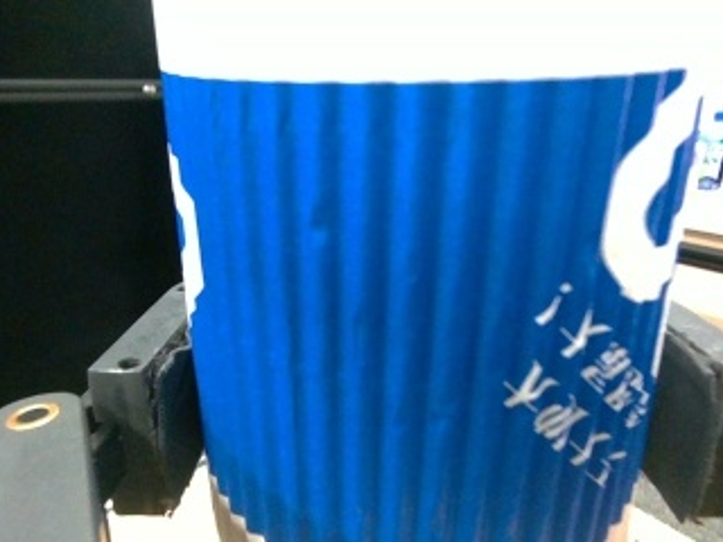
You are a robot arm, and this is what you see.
Q1. Which is at less depth: the spot at pixel (719, 290) or the cup at (419, 306)? Answer in JSON.
A1. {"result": "cup at (419, 306)"}

Q2. What is the Euclidean distance between the cup at (419, 306) and the spot at pixel (147, 93), in millimeters? No need to be exact. Answer in JSON.
A2. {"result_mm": 1155}

Q3. Depth-wise, how much farther is the spot at pixel (157, 217) than the spot at pixel (28, 129), in millimeters? No need to be exact. Answer in JSON.
A3. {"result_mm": 232}

Q4. The spot at pixel (145, 418) vs the spot at pixel (147, 93), which is nearer the lens? Answer in JSON.
A4. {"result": "spot at pixel (145, 418)"}

Q5. I want to know how far the spot at pixel (109, 308) is from the camera. Report lengths in millimeters. No need to be exact. Answer in JSON.
A5. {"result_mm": 1135}

